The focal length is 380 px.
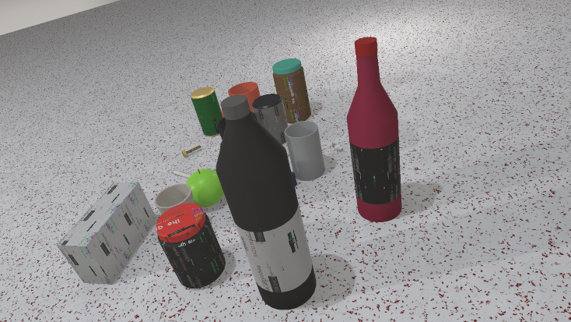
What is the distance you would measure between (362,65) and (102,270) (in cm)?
53.1

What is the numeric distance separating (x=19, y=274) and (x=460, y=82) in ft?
3.633

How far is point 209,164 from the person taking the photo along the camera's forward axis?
3.041ft

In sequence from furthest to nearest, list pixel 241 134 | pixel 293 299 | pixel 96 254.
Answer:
pixel 96 254 → pixel 293 299 → pixel 241 134

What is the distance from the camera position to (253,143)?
0.422m

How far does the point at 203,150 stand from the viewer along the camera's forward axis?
99.5cm

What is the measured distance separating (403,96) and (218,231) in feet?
2.016

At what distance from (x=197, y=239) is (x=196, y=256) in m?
0.030

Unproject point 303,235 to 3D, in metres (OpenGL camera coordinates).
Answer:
(0.023, -0.100, -0.511)

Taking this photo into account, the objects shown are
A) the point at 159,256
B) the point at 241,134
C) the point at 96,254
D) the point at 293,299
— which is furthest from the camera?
the point at 159,256

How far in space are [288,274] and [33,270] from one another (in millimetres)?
543

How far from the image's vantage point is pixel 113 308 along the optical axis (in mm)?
612

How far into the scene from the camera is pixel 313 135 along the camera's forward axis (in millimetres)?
745

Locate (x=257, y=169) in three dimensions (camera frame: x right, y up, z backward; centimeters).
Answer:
(-3.1, -0.9, -42.3)

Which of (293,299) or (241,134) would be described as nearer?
(241,134)

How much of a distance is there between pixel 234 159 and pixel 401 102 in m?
0.690

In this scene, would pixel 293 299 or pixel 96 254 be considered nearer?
pixel 293 299

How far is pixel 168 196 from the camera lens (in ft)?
2.365

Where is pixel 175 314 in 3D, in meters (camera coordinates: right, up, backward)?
(-0.168, -0.234, -0.579)

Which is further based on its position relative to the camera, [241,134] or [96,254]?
[96,254]

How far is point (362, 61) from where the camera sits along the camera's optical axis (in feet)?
1.741

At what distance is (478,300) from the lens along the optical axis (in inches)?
19.99

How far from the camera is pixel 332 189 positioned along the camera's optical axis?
758 mm
